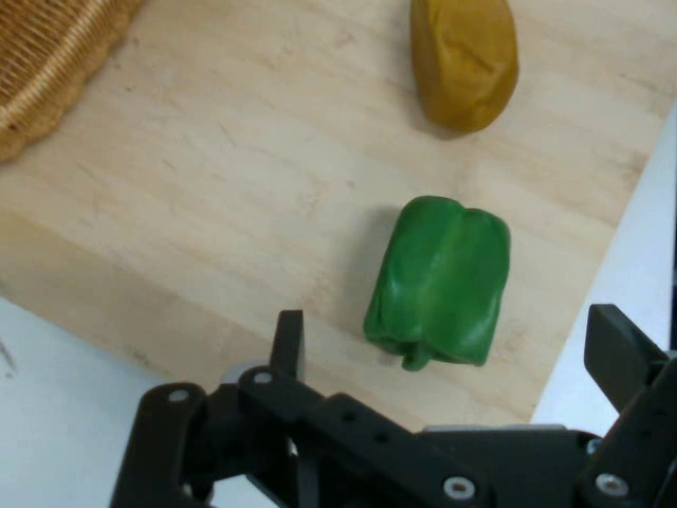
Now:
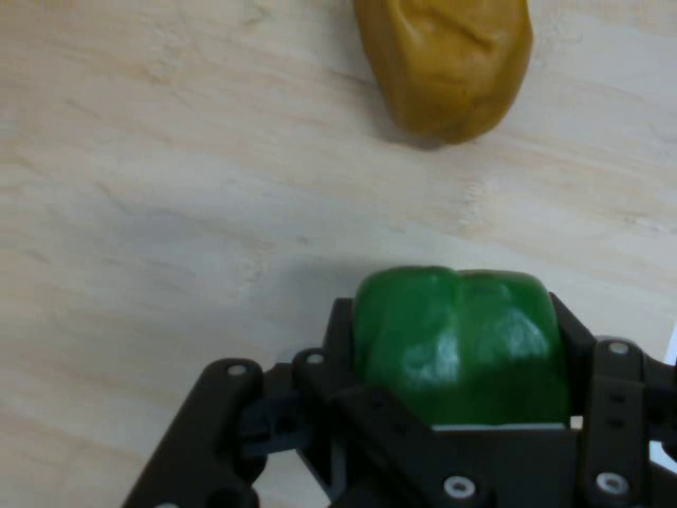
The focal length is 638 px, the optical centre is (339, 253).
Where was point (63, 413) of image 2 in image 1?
[168, 273]
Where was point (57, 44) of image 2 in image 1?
[211, 34]
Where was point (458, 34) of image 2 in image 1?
[474, 59]
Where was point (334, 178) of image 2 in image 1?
[379, 148]
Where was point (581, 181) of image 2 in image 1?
[541, 177]
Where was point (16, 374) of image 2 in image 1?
[140, 241]
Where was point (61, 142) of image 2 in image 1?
[202, 95]
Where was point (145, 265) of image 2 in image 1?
[242, 183]
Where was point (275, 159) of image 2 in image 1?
[341, 129]
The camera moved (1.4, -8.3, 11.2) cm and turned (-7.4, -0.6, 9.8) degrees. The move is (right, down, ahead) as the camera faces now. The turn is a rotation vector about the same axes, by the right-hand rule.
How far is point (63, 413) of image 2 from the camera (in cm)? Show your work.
Same point in image 1: (168, 273)
Lens distortion: small
Without the rotation = (168, 273) rotated by (7.4, 0.6, -9.8) degrees = (174, 219)
Disparity in y = 219 - 413 = -194 px
Pixels from centre = 219 - 253 = -34 px
Depth = (focal length · move down - pixels from centre · move ahead) / disparity = (638 · (-8.3) - (-34) · 11.2) / (-194) = (-5295.4 - (-380.8)) / (-194) = -4914.6 / (-194) = 25.3 cm
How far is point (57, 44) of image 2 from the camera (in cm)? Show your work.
Same point in image 1: (211, 34)
Lens distortion: small
Without the rotation = (211, 34) rotated by (7.4, 0.6, -9.8) degrees = (167, -35)
Disparity in x = 167 - 57 = 110 px
Pixels from centre = 167 - 339 = -172 px
Depth = (focal length · move right - pixels from centre · move ahead) / disparity = (638 · 1.4 - (-172) · 11.2) / 110 = (893.2 - (-1926.4)) / 110 = 2819.6 / 110 = 25.6 cm
